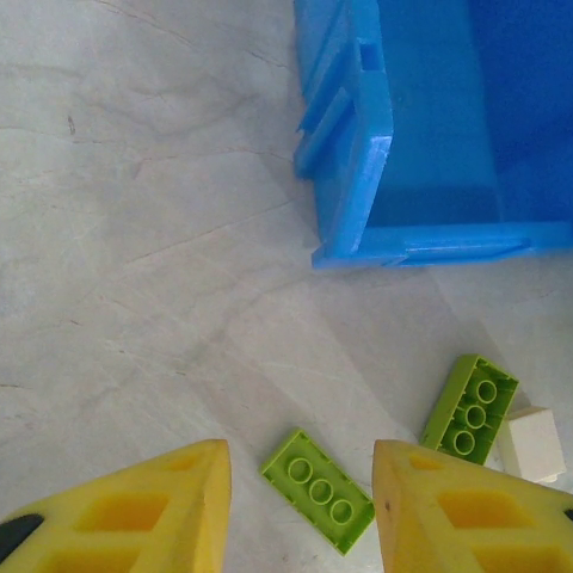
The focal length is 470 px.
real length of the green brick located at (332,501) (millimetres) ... 64
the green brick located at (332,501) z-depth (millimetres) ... 247
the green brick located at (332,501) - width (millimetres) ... 30
